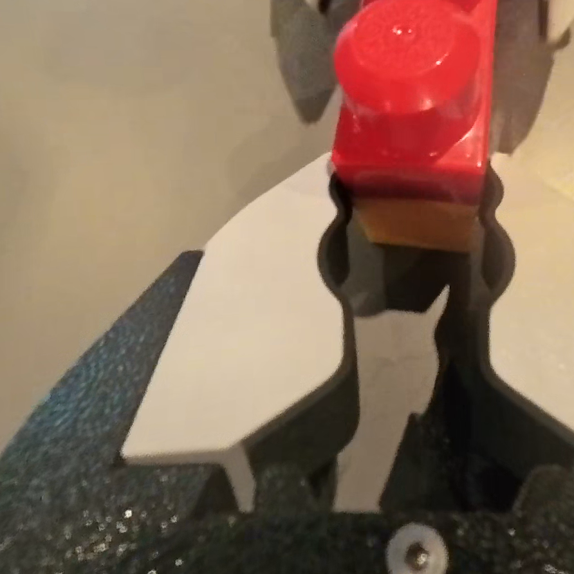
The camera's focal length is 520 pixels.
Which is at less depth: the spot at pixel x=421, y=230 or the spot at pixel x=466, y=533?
the spot at pixel x=466, y=533

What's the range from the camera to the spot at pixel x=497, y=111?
approximately 0.153 m

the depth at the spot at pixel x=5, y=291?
approximately 0.187 m

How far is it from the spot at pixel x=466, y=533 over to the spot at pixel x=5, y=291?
approximately 0.169 m

